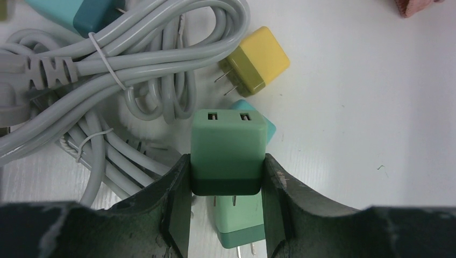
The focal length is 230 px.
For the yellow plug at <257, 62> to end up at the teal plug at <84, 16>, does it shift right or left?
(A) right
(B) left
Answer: (B)
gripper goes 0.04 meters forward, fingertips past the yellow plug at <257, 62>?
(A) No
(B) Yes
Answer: (A)
